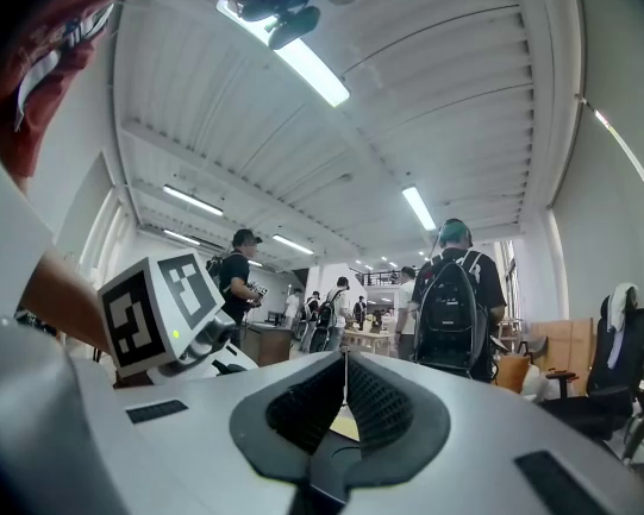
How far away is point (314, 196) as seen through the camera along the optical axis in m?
3.313

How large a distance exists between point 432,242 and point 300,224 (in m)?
3.187

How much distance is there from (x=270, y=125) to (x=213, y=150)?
1180 millimetres

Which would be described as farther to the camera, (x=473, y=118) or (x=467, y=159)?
(x=467, y=159)

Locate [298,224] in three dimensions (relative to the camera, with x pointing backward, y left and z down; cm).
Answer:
(-431.9, 58.2, -80.5)

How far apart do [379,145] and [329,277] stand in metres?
3.882

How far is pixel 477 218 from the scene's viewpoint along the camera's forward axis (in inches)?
107.72

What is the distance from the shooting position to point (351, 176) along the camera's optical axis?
103.60 inches

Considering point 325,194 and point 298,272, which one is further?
point 298,272

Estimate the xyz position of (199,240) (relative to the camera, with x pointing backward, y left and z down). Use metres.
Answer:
(-5.479, 4.080, -0.553)

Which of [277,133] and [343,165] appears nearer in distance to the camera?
[277,133]

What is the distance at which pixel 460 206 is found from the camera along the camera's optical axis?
260.6 cm

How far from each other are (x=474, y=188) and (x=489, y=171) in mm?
407

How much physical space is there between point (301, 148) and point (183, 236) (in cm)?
516.8

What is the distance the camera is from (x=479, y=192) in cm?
215.6

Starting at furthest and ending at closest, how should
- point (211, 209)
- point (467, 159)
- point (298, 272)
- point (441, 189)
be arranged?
1. point (298, 272)
2. point (211, 209)
3. point (441, 189)
4. point (467, 159)

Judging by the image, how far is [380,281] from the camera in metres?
5.045

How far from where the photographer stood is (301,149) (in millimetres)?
2290

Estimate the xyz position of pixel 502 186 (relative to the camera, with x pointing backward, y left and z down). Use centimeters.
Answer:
(-184.9, -275.5, -114.6)

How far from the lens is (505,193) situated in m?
1.948

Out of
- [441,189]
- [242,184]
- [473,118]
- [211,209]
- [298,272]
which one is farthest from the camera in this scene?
[298,272]

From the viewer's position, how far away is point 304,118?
1.826 metres

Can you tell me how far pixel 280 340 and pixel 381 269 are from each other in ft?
11.483
